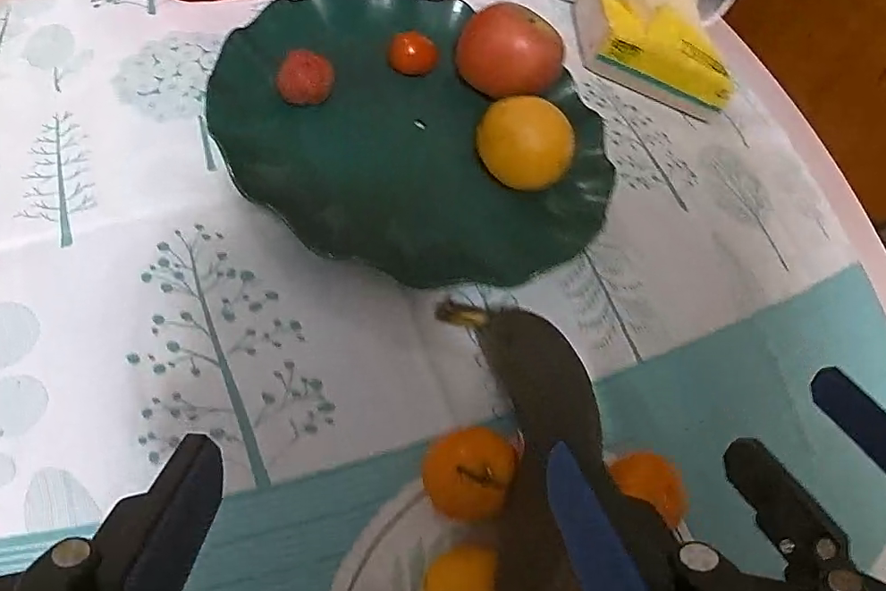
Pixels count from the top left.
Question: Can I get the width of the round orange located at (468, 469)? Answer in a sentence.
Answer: In reality, the round orange located at (468, 469) is 1.4 in wide.

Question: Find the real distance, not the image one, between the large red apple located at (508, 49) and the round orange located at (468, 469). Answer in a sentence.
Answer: The round orange located at (468, 469) lies at a distance from the large red apple located at (508, 49) of about 9.6 in.

